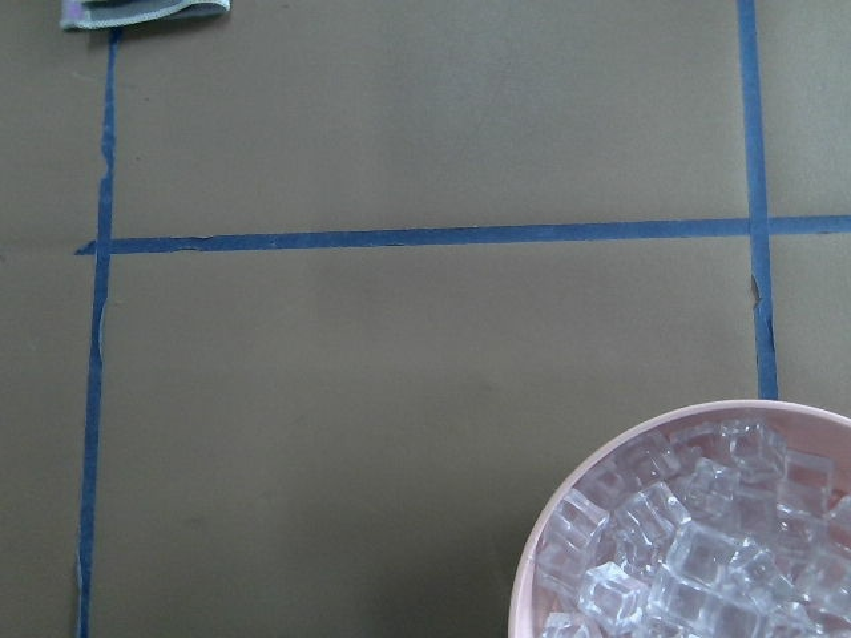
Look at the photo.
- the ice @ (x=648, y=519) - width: 0.028 m
